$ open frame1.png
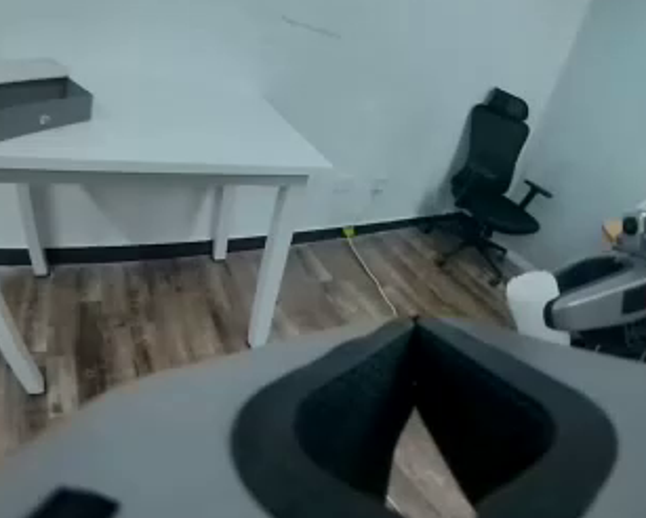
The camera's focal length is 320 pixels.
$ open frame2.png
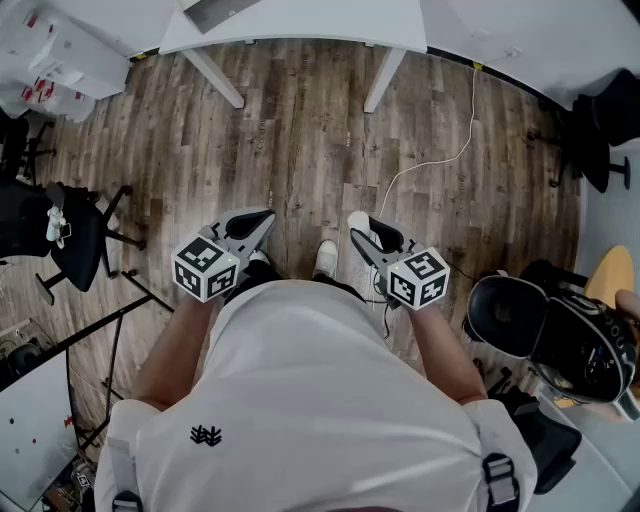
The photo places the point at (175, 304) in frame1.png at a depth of 1.28 m.
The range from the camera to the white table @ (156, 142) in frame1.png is 0.64 m.
